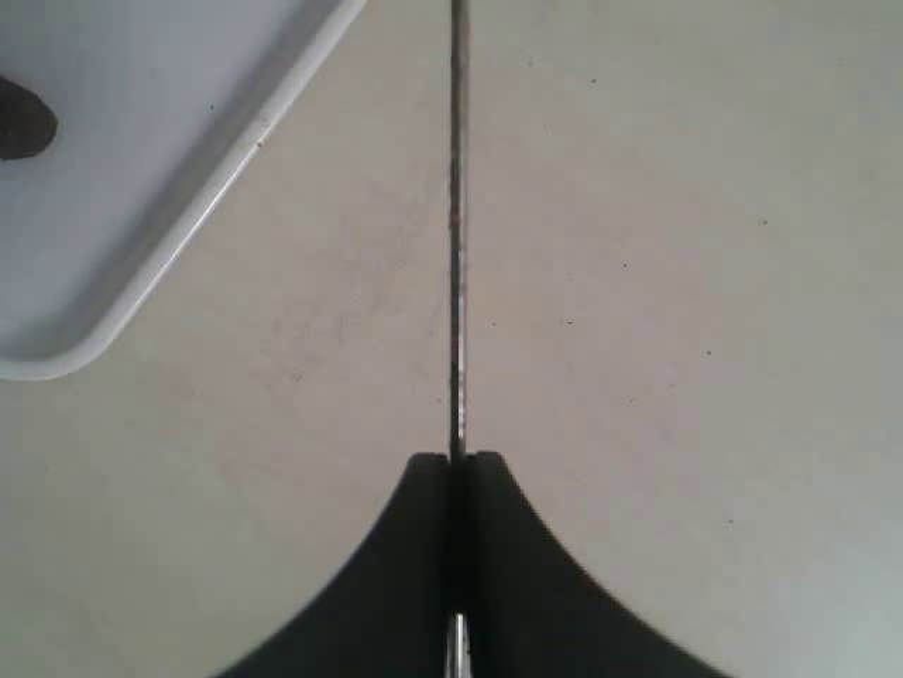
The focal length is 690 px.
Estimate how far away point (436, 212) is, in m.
0.24
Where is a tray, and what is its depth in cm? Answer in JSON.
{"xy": [168, 182], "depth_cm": 23.4}
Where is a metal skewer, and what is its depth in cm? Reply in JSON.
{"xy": [456, 212], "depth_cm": 23.9}
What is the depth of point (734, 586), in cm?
24.5
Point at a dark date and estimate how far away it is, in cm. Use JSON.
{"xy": [21, 122], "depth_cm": 21.6}
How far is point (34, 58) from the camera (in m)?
0.23
